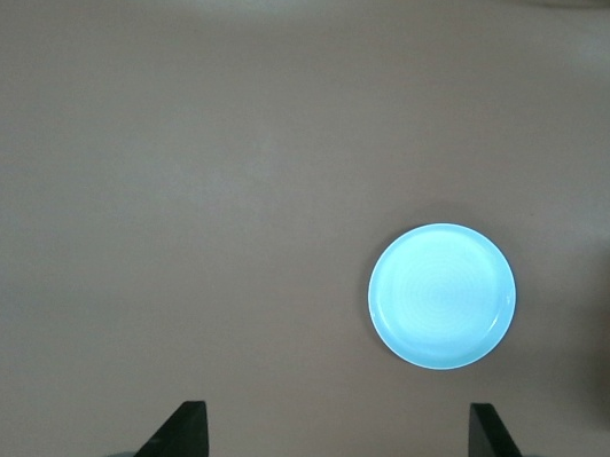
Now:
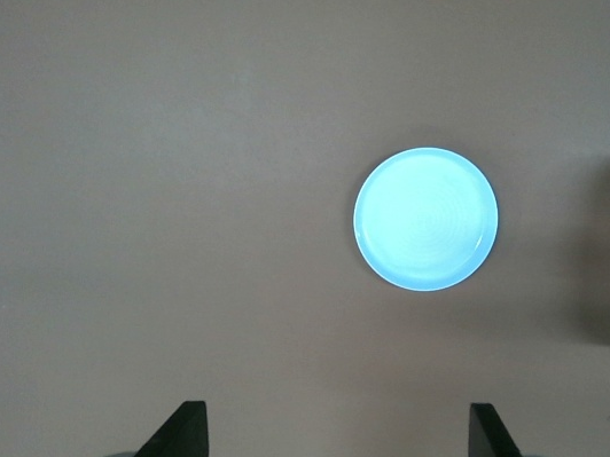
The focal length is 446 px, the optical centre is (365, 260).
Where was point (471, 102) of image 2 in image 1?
[490, 180]
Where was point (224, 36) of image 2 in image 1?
[249, 105]
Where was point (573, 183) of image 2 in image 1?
[591, 265]
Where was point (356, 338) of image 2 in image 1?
[363, 414]
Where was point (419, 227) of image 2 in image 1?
[433, 301]
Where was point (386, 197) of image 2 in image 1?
[402, 270]
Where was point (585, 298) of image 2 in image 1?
[603, 382]
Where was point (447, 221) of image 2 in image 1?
[463, 297]
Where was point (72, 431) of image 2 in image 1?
out of view
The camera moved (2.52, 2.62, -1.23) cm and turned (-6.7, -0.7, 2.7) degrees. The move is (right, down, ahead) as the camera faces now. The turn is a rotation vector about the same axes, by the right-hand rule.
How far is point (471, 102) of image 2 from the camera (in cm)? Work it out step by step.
Same point in image 1: (490, 180)
Lens distortion: small
Corrected for the turn = (490, 180) rotated by (6.7, 0.7, -2.7) degrees = (494, 118)
Parallax in x = 494 − 471 = 23 px
Pixels from centre = 494 − 365 = 129 px
Depth = (focal length × move right − pixels from centre × move ahead) ÷ parallax = (446 × 2.52 − 129 × (-1.23)) ÷ 23 = (1123.92 − (-158.67)) ÷ 23 = 1282.59 ÷ 23 = 55.8 cm
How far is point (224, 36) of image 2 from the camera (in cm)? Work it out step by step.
Same point in image 1: (249, 105)
Lens distortion: small
Corrected for the turn = (249, 105) rotated by (6.7, 0.7, -2.7) degrees = (241, 50)
Parallax in x = 241 − 224 = 17 px
Pixels from centre = 241 − 365 = -124 px
Depth = (focal length × move right − pixels from centre × move ahead) ÷ parallax = (446 × 2.52 − (-124) × (-1.23)) ÷ 17 = (1123.92 − 152.52) ÷ 17 = 971.4 ÷ 17 = 57.1 cm
